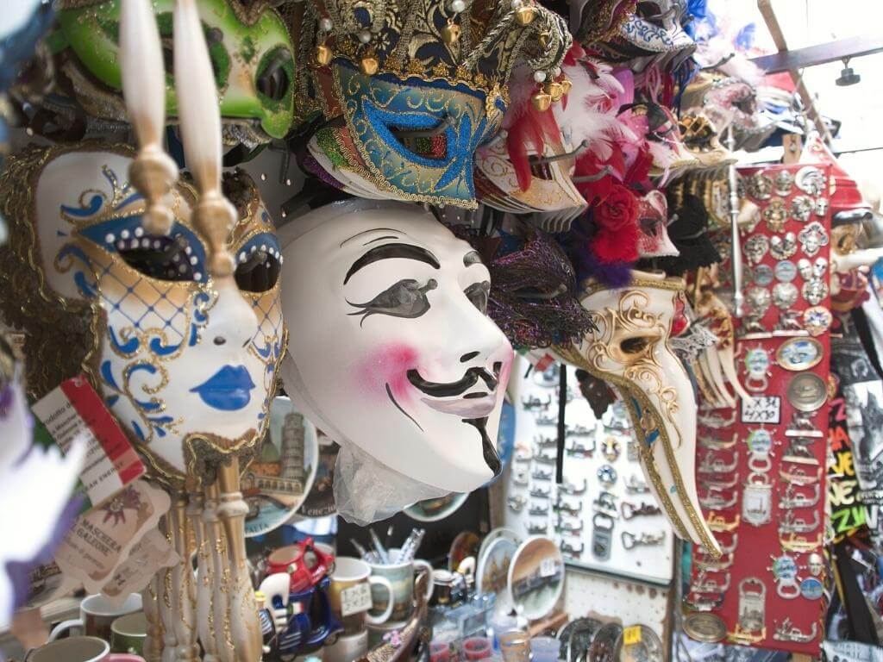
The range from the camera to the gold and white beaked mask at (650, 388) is 114.4 centimetres.
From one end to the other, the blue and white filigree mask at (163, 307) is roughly 20.2 centimetres.
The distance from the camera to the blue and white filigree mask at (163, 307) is 70.2 centimetres.
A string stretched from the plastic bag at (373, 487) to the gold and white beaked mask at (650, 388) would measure 34.0 centimetres.
